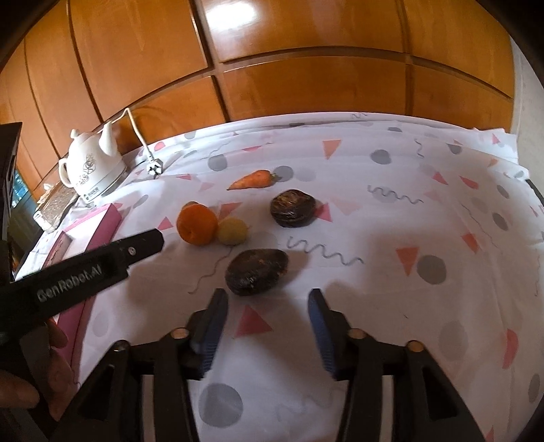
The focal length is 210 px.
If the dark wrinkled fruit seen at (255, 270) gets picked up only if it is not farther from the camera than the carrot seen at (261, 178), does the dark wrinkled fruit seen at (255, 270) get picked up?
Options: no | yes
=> yes
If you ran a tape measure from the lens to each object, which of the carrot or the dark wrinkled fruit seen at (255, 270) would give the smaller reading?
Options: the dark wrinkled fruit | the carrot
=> the dark wrinkled fruit
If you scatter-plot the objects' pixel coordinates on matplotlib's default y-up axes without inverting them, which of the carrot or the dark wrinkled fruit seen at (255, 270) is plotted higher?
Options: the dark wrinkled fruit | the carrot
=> the dark wrinkled fruit
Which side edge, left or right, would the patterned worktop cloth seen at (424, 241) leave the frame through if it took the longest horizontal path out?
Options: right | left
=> left
